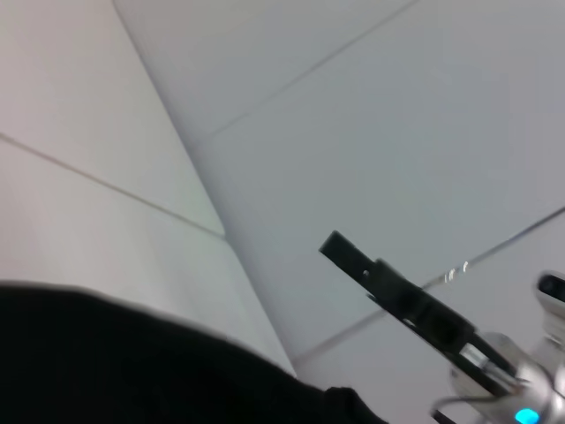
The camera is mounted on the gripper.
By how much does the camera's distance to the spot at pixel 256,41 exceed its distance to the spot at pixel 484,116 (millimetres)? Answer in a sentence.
Depth-wise, the spot at pixel 256,41 exceeds the spot at pixel 484,116 by 118 mm.
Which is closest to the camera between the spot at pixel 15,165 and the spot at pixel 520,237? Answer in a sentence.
Comparing how far the spot at pixel 15,165 and the spot at pixel 520,237 are from the camera, the nearer is the spot at pixel 15,165.
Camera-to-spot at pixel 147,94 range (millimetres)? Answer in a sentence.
The estimated depth of the spot at pixel 147,94 from the camera is 849 mm.
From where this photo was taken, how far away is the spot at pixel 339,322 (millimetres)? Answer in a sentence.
From the lens, the spot at pixel 339,322 is about 740 mm away.
